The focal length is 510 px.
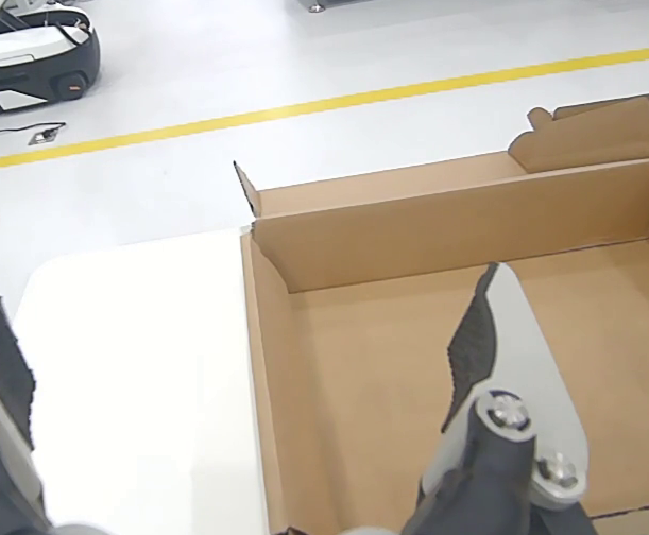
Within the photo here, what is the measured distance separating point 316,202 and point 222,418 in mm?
318

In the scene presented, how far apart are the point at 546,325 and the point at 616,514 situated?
15.0 cm

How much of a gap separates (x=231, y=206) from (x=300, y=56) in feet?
3.73

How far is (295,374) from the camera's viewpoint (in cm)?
32.5

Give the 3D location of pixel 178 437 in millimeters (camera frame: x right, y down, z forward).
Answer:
(-97, 116, 338)

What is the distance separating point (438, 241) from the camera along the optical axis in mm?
415

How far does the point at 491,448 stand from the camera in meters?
0.09

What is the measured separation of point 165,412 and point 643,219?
38.8 cm

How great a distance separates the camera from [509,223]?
16.39 inches

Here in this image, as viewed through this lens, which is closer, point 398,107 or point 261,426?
point 261,426

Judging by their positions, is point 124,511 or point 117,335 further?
point 117,335

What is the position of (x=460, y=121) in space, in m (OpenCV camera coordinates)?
(0.479, -0.521, 1.903)

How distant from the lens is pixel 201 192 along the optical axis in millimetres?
1690

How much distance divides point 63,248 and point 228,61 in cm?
138.7

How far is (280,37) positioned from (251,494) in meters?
2.64

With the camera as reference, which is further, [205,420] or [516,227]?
[516,227]

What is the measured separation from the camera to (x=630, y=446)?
316 millimetres

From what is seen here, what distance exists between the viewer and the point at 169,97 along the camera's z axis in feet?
7.24

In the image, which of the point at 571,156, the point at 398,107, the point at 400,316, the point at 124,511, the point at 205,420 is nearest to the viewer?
the point at 124,511

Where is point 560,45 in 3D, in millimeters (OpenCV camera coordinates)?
(992, -943, 2291)

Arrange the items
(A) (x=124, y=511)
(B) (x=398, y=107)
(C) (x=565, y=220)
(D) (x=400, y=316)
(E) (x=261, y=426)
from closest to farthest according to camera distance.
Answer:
(E) (x=261, y=426)
(A) (x=124, y=511)
(D) (x=400, y=316)
(C) (x=565, y=220)
(B) (x=398, y=107)

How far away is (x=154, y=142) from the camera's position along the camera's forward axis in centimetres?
192.6

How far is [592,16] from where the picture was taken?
8.109 ft
